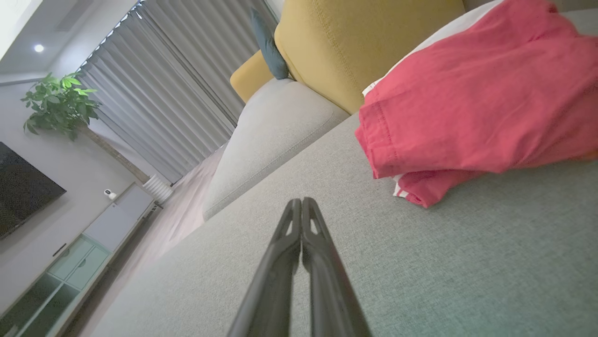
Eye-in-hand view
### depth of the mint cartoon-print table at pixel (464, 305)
mint cartoon-print table not visible

### Range to the plant?
2.55 m

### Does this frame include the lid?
no

### Point to the garment, then give the depth in meters.
(471, 103), 0.16 m

### The surface at (187, 133) — depth?
3.74 m

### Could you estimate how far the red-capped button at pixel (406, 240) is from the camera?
not in view

